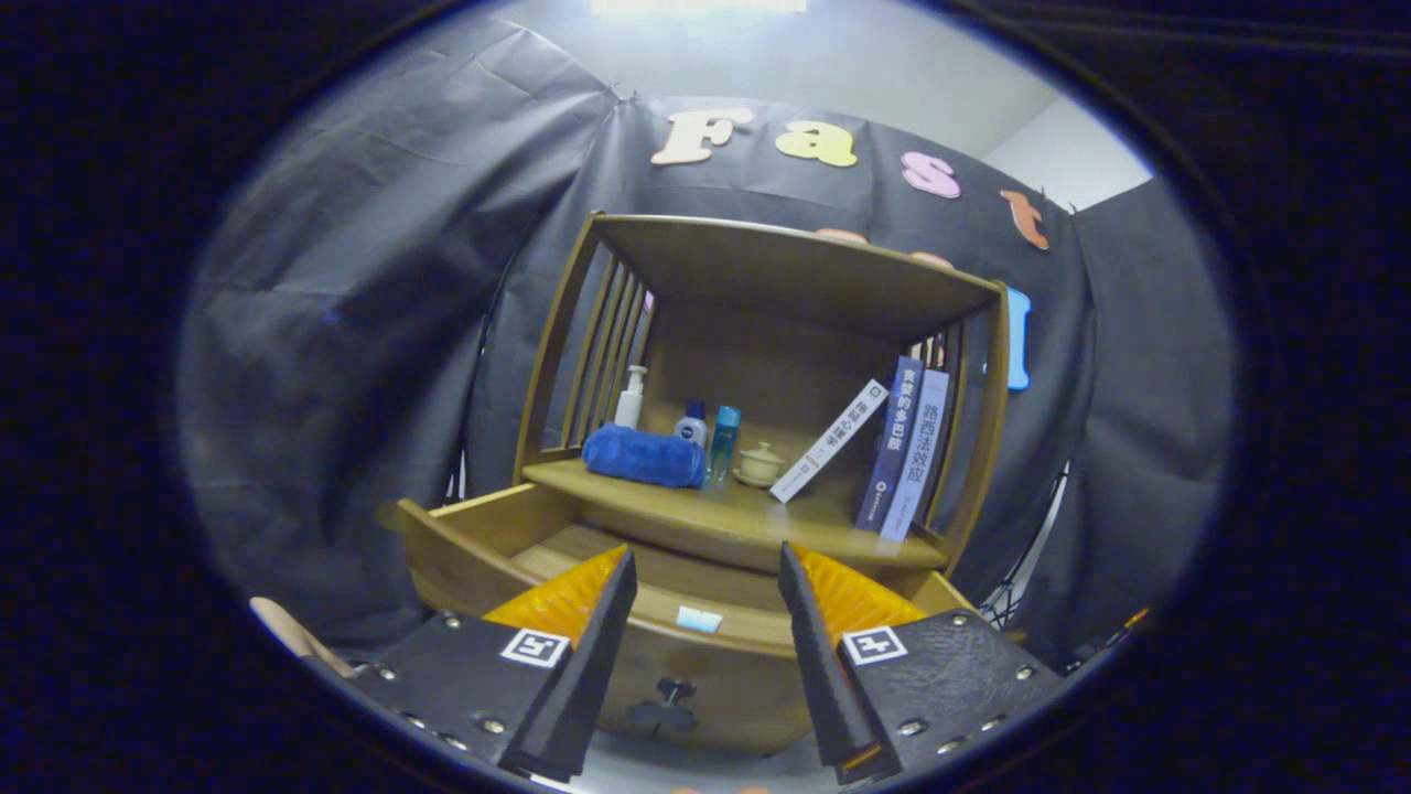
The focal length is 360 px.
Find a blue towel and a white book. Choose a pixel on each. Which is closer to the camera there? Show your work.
Blue towel: at (624, 453), depth ≈ 46.7 cm
White book: at (908, 494), depth ≈ 39.7 cm
Depths: 39.7 < 46.7
Closer to the camera: white book
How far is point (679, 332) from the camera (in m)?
0.736
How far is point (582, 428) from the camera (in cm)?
53.7
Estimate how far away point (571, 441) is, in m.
0.517
